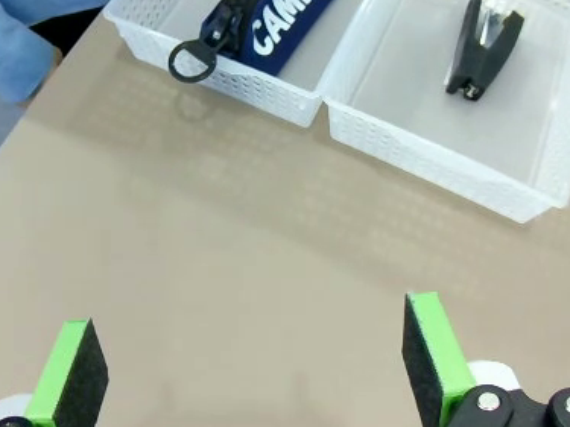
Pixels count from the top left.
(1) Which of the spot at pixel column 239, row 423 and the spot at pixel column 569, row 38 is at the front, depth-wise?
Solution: spot at pixel column 239, row 423
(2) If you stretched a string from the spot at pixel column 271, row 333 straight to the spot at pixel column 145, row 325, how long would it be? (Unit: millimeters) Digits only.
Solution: 103
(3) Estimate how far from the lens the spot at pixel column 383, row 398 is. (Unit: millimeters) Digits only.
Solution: 421
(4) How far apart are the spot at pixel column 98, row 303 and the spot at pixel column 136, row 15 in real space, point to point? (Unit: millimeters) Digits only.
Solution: 272
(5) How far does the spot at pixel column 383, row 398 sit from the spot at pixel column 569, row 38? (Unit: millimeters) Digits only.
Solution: 421
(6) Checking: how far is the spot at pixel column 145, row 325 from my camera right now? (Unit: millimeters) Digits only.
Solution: 438
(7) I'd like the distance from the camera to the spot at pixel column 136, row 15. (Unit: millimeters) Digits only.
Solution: 492
